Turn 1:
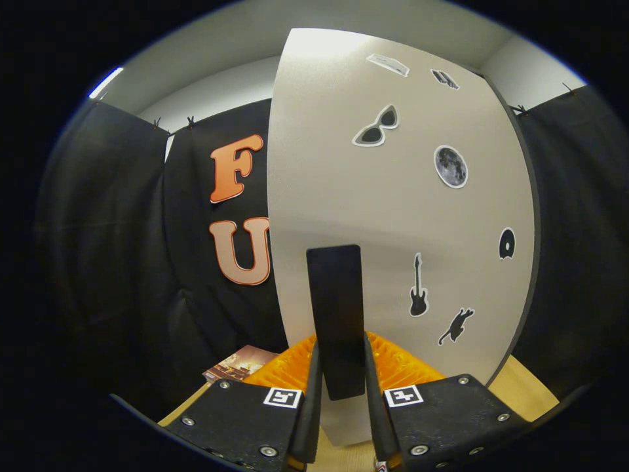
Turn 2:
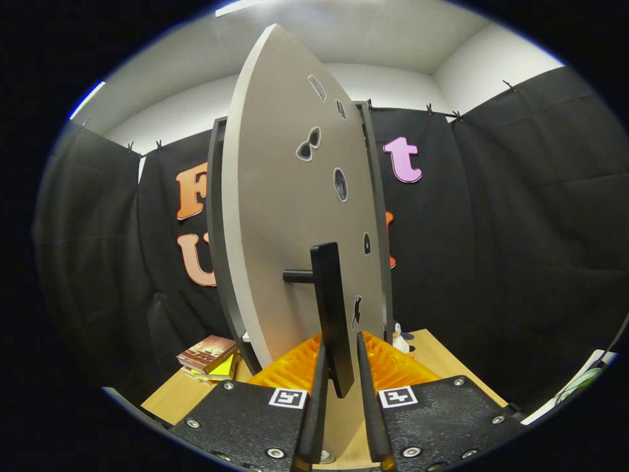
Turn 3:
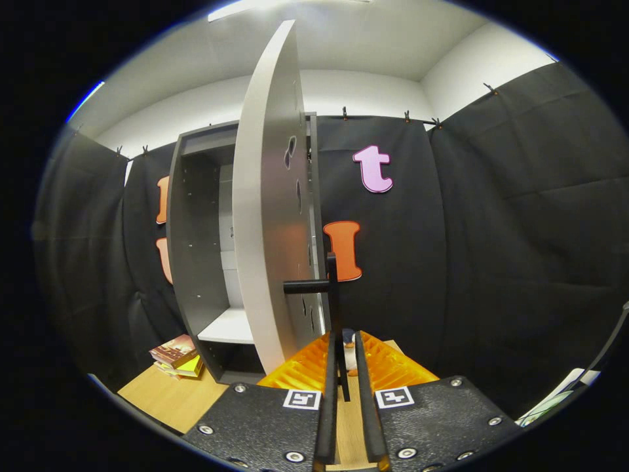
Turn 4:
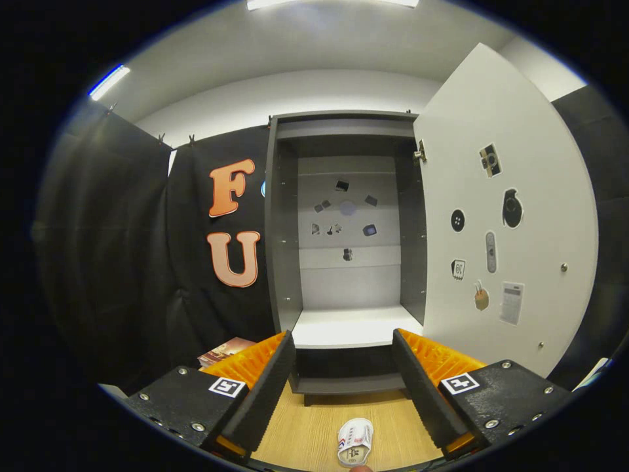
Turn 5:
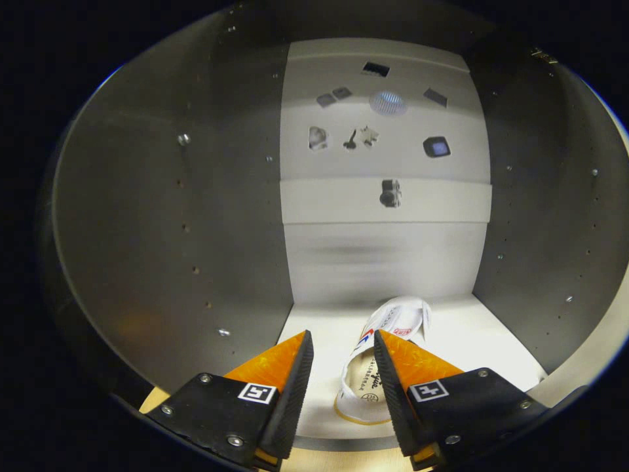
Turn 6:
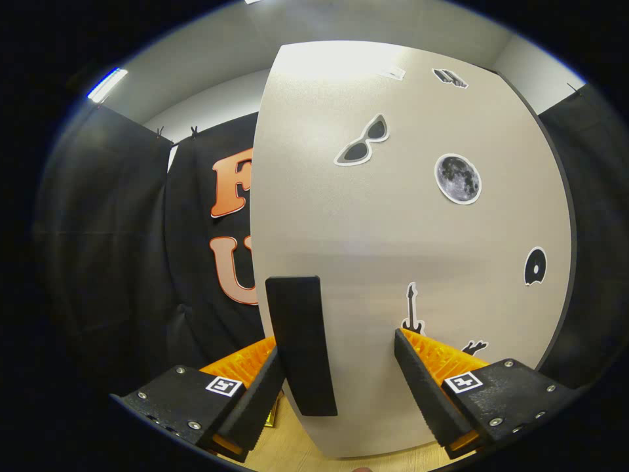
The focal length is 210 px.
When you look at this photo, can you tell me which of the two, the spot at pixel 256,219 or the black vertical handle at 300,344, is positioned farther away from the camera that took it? the spot at pixel 256,219
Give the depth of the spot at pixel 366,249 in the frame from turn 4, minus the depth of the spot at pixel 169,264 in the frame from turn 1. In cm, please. -20.9 cm
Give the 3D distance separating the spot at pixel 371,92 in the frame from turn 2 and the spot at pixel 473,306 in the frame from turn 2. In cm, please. ~140.7 cm
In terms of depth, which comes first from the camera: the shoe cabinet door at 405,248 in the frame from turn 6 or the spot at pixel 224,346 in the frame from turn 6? the shoe cabinet door at 405,248 in the frame from turn 6
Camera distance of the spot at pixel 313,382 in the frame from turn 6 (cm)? ~11.2 cm
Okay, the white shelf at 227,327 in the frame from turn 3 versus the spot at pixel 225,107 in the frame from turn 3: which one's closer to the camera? the white shelf at 227,327 in the frame from turn 3
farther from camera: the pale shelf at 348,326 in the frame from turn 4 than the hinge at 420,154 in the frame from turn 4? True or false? true
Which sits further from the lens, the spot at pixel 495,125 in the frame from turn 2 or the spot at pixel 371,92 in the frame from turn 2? the spot at pixel 371,92 in the frame from turn 2
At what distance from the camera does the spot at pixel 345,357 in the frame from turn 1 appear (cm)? ~12.3 cm
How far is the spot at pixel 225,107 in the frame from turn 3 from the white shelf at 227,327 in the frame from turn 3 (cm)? ~127.8 cm
